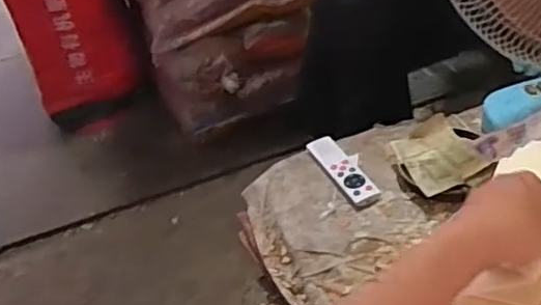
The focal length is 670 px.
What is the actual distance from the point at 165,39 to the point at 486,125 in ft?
2.842

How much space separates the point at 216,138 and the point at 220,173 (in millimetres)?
108

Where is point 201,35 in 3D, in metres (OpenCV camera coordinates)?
(-0.157, -0.273, 1.613)

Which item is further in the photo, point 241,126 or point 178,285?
point 241,126

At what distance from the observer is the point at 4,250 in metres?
1.652

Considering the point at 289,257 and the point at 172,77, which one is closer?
the point at 289,257

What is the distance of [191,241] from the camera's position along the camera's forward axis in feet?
4.927

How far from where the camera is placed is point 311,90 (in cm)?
138.0

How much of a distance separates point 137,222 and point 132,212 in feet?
0.312

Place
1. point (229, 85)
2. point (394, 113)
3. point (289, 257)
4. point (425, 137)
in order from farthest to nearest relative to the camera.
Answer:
point (229, 85)
point (394, 113)
point (425, 137)
point (289, 257)

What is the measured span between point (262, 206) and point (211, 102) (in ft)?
2.713

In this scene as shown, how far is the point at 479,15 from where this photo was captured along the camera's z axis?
82.6 centimetres

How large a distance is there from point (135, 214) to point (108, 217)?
0.246 ft

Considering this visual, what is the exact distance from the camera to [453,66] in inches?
76.66

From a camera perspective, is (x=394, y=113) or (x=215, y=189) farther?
(x=215, y=189)

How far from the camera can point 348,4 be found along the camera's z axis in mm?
1239

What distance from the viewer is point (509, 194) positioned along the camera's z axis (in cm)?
45.5

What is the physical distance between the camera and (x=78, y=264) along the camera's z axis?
61.11 inches

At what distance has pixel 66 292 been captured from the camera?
4.936ft

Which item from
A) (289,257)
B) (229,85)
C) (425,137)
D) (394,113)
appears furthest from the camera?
(229,85)

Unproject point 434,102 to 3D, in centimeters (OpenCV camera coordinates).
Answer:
(44.5, -13.6, 177.8)

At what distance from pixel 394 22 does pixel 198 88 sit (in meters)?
0.620

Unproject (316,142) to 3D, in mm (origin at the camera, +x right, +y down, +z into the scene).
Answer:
(69, -14, 981)
